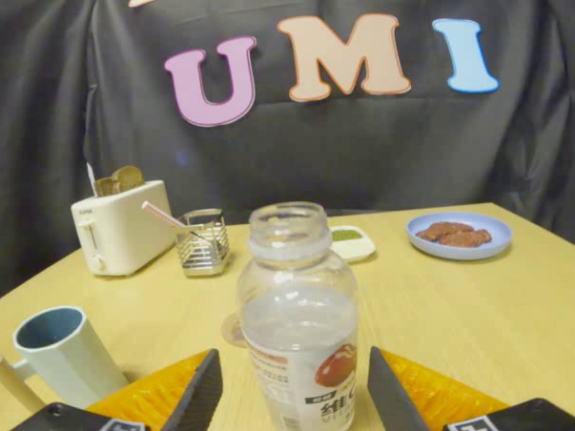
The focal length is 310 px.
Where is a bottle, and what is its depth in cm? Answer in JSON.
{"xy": [298, 310], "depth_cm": 13.0}
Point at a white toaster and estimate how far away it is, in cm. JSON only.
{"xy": [125, 236], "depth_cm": 47.5}
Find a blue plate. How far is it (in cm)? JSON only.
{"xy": [481, 222], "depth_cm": 50.8}
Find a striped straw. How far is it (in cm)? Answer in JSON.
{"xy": [150, 208], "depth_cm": 39.8}
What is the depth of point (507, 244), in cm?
40.5
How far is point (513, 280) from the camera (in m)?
0.338
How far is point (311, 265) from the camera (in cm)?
13.6
